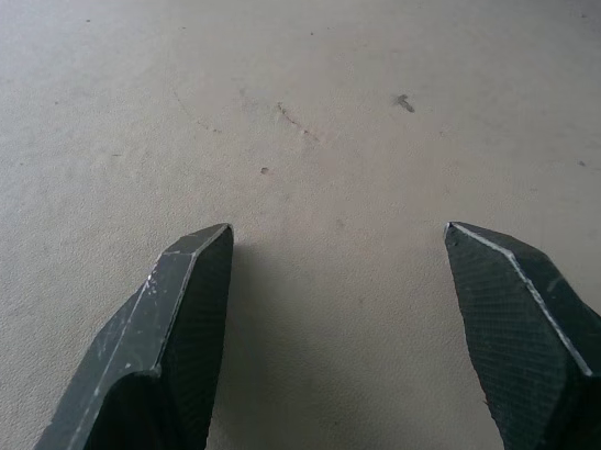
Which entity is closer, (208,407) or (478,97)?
(208,407)

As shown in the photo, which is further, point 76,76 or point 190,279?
point 76,76

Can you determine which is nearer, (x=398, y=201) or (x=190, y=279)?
(x=190, y=279)

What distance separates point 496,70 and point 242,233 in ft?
0.36

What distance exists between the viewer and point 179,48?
0.504ft

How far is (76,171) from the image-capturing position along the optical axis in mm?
120

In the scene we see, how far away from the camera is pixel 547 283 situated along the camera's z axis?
69 millimetres

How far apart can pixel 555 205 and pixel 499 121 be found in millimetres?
34

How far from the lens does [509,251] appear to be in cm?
7.7

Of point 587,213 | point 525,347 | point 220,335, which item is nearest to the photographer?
point 525,347

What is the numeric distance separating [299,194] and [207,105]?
4.7 centimetres

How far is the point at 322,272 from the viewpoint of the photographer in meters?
0.11

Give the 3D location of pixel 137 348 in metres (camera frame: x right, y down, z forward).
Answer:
(-0.023, 0.017, 0.062)

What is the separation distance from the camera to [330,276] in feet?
0.34

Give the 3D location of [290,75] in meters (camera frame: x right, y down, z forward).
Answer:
(-0.003, -0.051, 0.147)

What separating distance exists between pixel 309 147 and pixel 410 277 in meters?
0.05

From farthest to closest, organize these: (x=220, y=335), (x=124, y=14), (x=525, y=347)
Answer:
(x=124, y=14)
(x=220, y=335)
(x=525, y=347)

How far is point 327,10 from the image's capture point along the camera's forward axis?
17.0 centimetres

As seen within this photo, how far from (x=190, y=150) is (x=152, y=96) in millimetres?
28

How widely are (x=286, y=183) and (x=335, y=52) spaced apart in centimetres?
6.3

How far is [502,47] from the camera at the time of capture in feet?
0.52

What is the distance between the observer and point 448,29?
0.17 meters

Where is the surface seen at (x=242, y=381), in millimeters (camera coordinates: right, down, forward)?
(-12, 31, 89)
